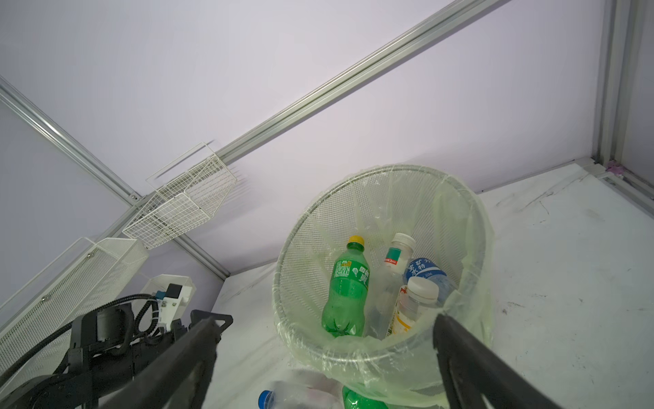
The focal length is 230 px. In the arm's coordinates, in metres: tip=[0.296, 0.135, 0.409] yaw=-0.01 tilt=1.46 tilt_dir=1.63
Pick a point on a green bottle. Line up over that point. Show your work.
Green bottle: pixel (348, 284)
Going straight down, the gripper lands: below the image
Offset right in the image ≈ -0.073 m
Offset up in the image ≈ 0.174 m
Image right, in the arm's axes = (cos(yaw), sin(yaw)) = (cos(-0.01), sin(-0.01)) = (1.000, -0.010)
Image up, in the arm's axes = (-sin(yaw), cos(yaw)) = (0.010, 1.000)
Move = offset right × image right + offset up × image up = -0.073 × (1.000, -0.010) + 0.174 × (0.010, 1.000) = (-0.071, 0.175) m
Goal = tip + move = (0.296, 0.135) + (-0.071, 0.175) = (0.225, 0.310) m
Distance to move = √((-0.071)² + 0.175²) = 0.189 m
Lined up to begin with (within 0.02 m)? 0.189 ≥ 0.02, so no
